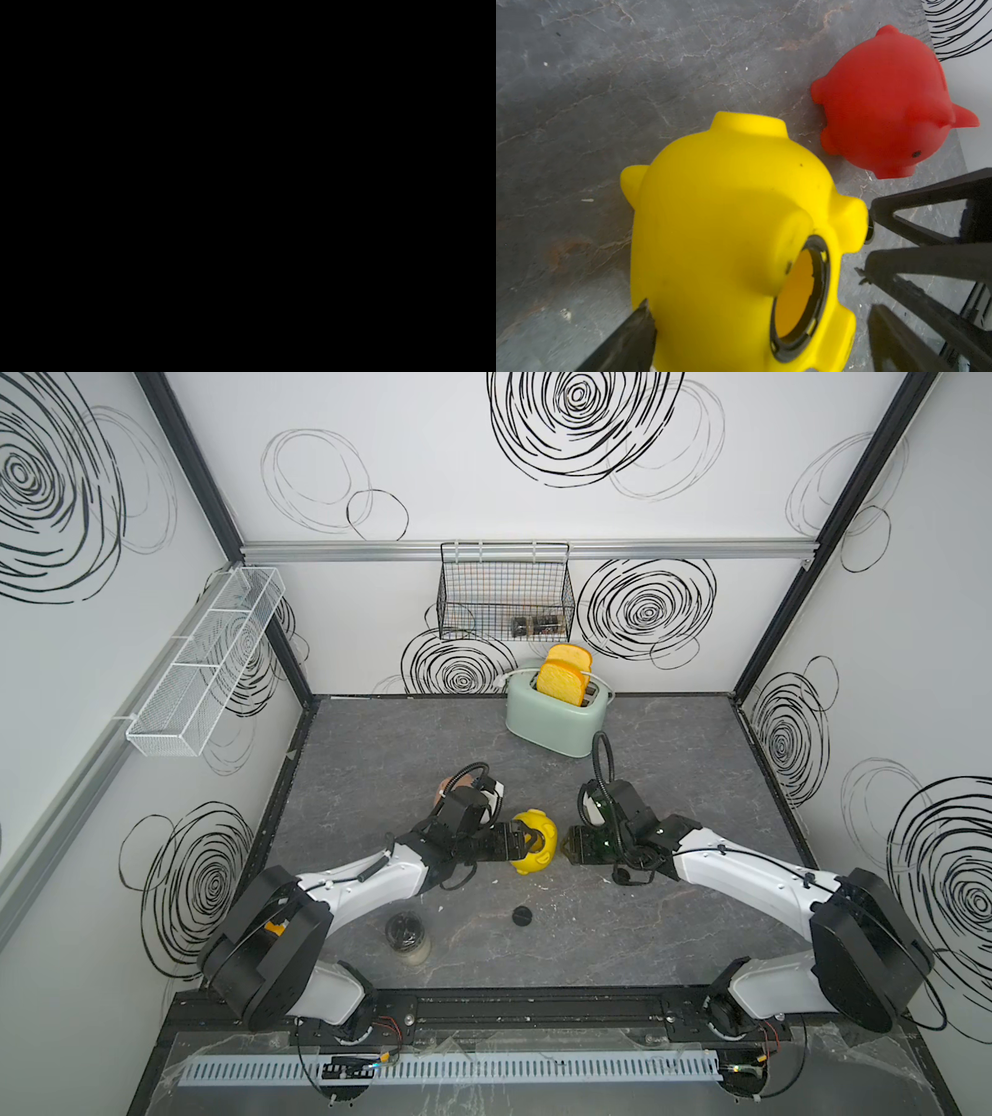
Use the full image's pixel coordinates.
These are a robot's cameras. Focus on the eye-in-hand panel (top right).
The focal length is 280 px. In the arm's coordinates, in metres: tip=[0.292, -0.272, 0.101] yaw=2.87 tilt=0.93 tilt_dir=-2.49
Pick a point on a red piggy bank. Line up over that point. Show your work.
Red piggy bank: at (885, 104)
Spot straight below the gripper: (760, 314)
Gap right in the picture ≈ 0.138 m
Gap up in the picture ≈ 0.114 m
Picture right, in the arm's axes = (cos(yaw), sin(yaw)) = (cos(2.87), sin(2.87)) = (-0.963, 0.268)
Picture up, in the arm's axes = (-sin(yaw), cos(yaw)) = (-0.268, -0.963)
Move = gap right × picture right + gap up × picture up = 0.138 × (-0.963, 0.268) + 0.114 × (-0.268, -0.963) = (-0.163, -0.073) m
New position = tip + move = (0.292, -0.272) + (-0.163, -0.073) = (0.129, -0.345) m
Length of the move = √((-0.163)² + (-0.073)²) = 0.179 m
Lined up before the move (within 0.02 m)? 0.179 ≥ 0.02, so no
